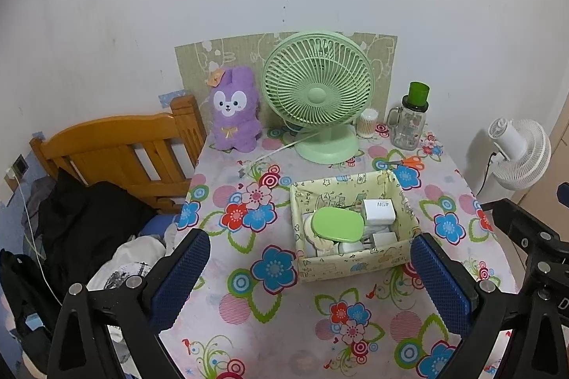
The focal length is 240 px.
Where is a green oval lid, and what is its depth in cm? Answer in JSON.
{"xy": [337, 224], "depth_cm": 40.9}
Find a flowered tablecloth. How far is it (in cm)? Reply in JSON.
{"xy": [267, 311], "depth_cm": 34.3}
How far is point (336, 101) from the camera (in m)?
0.441
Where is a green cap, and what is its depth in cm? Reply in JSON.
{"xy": [418, 94], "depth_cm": 53.3}
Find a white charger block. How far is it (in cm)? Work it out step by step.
Position in the image: (377, 210)
Edge pixels: (379, 199), (379, 226)
Size in the image = 226 - 199 = 27 px
Real size: about 5.0 cm
Distance = focal length * real size / size in the image = 240 * 5.0 / 27 = 44.4 cm
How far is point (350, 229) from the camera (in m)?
0.402
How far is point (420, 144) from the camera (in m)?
0.663
